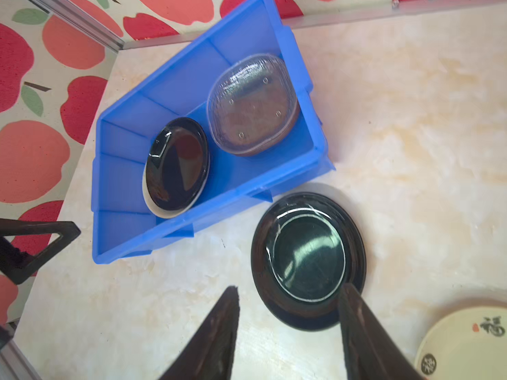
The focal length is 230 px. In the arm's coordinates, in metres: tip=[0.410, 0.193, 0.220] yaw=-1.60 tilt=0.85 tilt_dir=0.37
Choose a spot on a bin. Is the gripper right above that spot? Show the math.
Bin: pixel (178, 162)
Where the gripper would land: (353, 261)
Gap right in the picture ≈ -0.293 m
Gap up in the picture ≈ 0.149 m
Picture right, in the arm's axes = (cos(yaw), sin(yaw)) = (cos(-1.60), sin(-1.60)) = (-0.029, -1.000)
Picture up, in the arm's axes = (-sin(yaw), cos(yaw)) = (1.000, -0.029)
Move = gap right * picture right + gap up * picture up = -0.293 * (-0.029, -1.000) + 0.149 * (1.000, -0.029) = (0.157, 0.289) m
Target = tip + move = (0.410, 0.193) + (0.157, 0.289) = (0.567, 0.482) m
Length of the move = sqrt(0.157^2 + 0.289^2) = 0.329 m
Lined up (within 0.02 m)? 0.329 >= 0.02, so no
